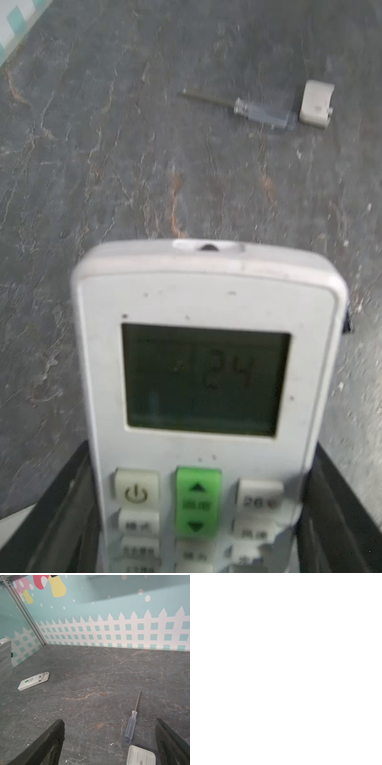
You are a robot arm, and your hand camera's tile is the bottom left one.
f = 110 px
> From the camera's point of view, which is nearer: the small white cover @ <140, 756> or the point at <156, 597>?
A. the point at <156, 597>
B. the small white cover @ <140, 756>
B
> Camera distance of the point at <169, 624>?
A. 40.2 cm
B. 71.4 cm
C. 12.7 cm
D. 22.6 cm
A
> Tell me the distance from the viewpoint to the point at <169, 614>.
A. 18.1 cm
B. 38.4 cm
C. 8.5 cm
B
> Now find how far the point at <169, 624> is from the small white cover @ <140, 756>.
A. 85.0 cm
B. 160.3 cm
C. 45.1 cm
C
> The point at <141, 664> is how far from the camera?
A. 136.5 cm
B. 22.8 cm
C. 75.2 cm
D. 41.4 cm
D
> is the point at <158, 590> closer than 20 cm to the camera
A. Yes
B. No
B
